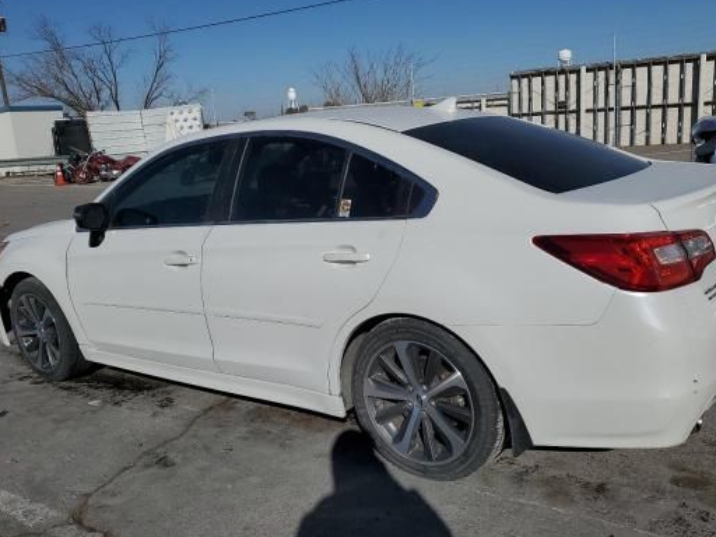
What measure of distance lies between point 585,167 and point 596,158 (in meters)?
0.25

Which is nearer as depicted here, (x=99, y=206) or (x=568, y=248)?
(x=568, y=248)

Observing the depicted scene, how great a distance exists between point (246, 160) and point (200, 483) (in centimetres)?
160

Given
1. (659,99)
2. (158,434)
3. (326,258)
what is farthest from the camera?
(659,99)

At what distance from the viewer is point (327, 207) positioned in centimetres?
335

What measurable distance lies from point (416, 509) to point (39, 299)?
2994 mm

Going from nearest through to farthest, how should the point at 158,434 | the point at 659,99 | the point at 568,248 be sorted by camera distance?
the point at 568,248 → the point at 158,434 → the point at 659,99

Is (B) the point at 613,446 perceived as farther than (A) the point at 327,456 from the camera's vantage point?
No

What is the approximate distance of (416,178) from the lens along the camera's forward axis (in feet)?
10.2

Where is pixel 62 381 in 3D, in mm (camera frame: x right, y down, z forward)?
(-1971, 751, 4878)

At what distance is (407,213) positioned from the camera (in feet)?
10.1

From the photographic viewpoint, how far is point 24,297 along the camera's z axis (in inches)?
192

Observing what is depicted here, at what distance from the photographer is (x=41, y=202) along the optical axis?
19804 millimetres

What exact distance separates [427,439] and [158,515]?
1.21 metres

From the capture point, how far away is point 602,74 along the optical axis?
21.8 metres

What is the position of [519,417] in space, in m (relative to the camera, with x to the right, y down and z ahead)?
(0.65, 0.60, 2.90)

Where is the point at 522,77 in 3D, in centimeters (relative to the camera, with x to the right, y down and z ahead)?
(517, -599, 2315)

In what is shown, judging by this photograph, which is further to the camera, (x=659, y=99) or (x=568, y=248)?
(x=659, y=99)

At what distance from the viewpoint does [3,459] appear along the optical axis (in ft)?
12.4

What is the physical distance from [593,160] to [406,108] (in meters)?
1.01

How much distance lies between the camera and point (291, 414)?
409cm

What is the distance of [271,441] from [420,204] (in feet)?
5.01

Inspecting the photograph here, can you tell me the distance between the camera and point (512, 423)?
2922 mm
